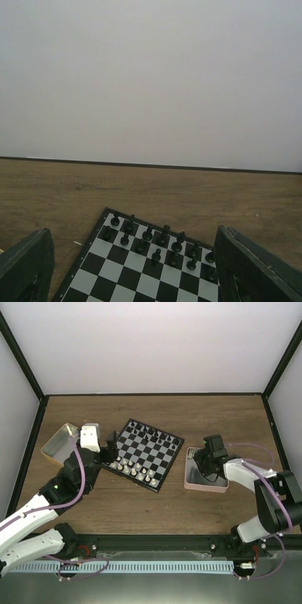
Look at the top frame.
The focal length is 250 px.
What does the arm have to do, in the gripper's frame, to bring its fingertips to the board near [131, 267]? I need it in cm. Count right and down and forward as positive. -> (-0.5, 27.1, 21.7)
